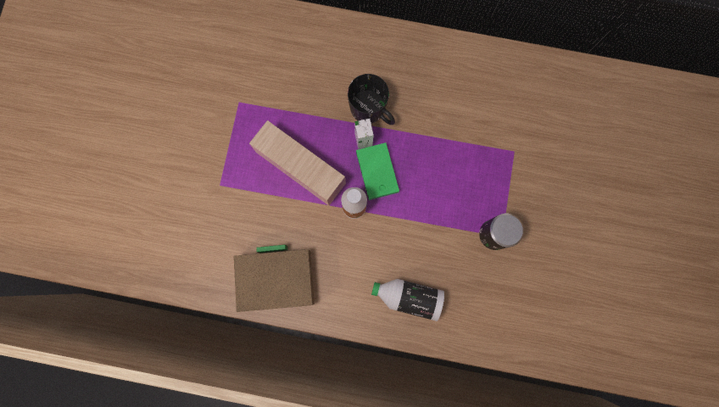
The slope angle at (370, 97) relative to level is 0 degrees.
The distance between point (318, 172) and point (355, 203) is 13.2 centimetres.
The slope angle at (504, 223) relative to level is 0 degrees.
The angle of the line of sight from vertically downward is 9 degrees.
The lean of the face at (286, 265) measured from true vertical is 90 degrees.
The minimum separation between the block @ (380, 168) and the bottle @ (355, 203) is 1.0 centimetres.
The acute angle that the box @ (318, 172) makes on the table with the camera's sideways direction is 36 degrees.
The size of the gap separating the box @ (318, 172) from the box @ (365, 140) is 8.7 centimetres.
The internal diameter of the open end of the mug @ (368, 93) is 9.4 centimetres.
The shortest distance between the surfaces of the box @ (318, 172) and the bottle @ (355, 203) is 2.2 centimetres.
